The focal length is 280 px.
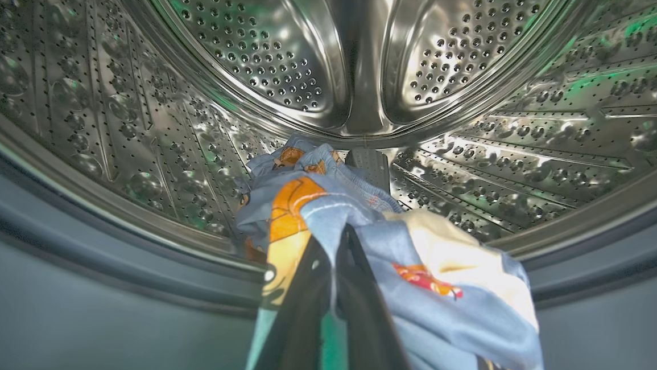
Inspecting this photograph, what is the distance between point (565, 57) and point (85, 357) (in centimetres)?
44.6

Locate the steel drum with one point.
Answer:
(149, 144)

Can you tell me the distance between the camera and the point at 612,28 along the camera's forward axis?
0.239 m

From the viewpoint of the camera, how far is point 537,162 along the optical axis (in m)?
0.276

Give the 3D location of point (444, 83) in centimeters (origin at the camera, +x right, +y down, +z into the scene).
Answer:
(15.7, -13.7, 36.7)

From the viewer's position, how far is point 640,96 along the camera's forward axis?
21.7 centimetres

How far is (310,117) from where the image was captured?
0.415 metres

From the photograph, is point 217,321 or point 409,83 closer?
point 217,321

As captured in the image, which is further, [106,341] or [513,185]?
[513,185]

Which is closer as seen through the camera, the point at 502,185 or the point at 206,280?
the point at 206,280

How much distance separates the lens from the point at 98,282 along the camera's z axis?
0.434 feet

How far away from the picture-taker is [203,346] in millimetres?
148

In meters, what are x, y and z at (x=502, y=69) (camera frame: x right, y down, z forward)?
(0.216, -0.143, 0.331)

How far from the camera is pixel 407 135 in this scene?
424mm

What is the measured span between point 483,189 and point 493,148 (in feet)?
0.185

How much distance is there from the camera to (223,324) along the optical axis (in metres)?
0.161

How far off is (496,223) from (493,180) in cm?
5.9

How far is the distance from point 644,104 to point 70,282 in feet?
1.354
